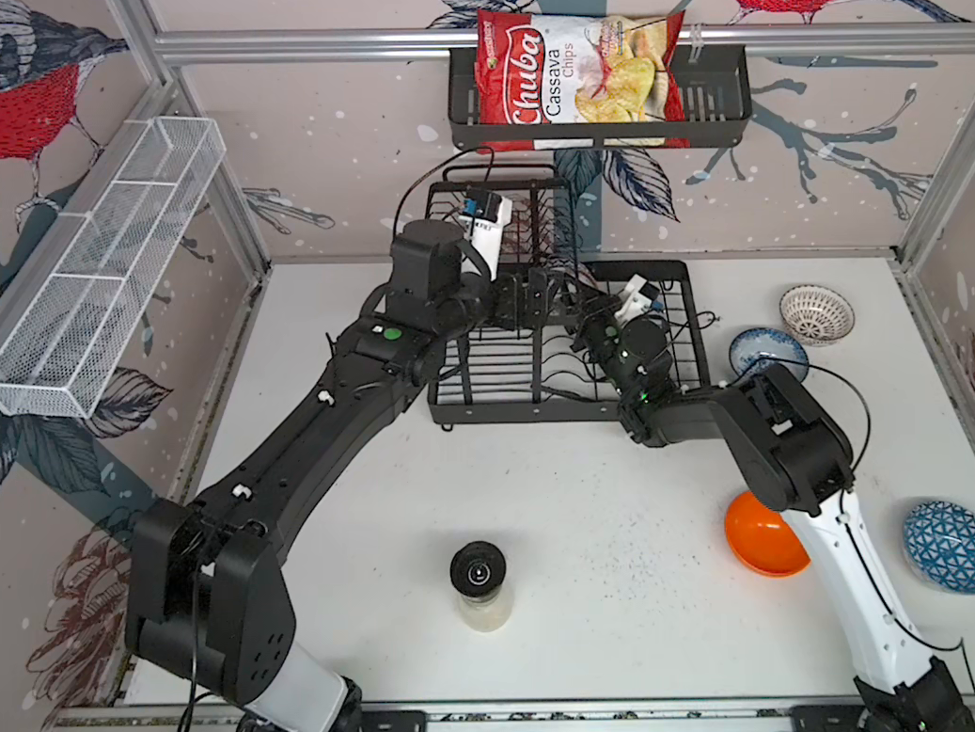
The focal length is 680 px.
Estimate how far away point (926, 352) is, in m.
1.116
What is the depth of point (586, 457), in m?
0.977
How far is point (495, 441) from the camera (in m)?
1.014
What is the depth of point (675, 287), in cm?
118.6
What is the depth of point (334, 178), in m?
1.171
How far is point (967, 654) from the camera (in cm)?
76.2
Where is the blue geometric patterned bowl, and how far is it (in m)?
(942, 539), 0.888 m
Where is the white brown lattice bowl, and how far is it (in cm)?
(818, 315), 113.4 cm
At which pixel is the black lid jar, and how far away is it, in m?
(478, 568), 0.761 m
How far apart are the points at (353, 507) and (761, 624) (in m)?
0.547
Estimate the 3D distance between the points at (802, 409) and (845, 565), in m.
0.151
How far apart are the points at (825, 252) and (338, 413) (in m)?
1.051
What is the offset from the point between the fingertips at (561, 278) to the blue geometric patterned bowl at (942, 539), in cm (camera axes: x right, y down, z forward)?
49.2, 34.7, -13.3
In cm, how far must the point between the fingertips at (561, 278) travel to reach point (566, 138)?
20.6
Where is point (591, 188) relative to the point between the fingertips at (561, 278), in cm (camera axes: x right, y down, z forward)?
5.6, -16.6, 17.7
